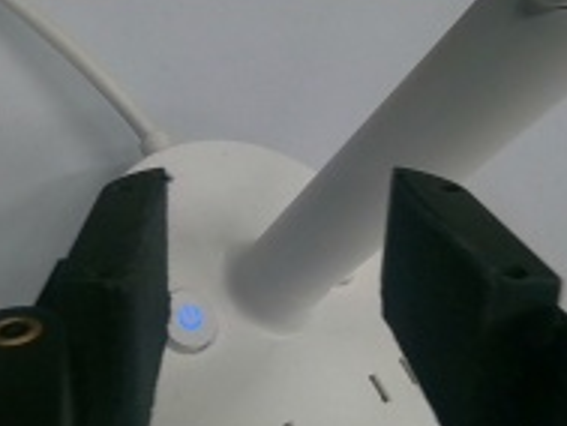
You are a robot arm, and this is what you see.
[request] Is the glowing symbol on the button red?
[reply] No, the glowing symbol on the button is blue.
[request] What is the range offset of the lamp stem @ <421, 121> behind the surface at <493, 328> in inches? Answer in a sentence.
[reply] The lamp stem @ <421, 121> is farther by 1.6 inches.
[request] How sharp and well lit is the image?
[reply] It is a bit soft and grainy, with dim, even lighting.
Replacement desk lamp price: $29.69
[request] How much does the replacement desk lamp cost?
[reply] The replacement desk lamp costs $29.69.
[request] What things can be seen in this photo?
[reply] A round white base with a thick stem, a lit power button and a cable, plus two black gripper fingers.
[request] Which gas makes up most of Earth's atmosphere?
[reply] Nitrogen
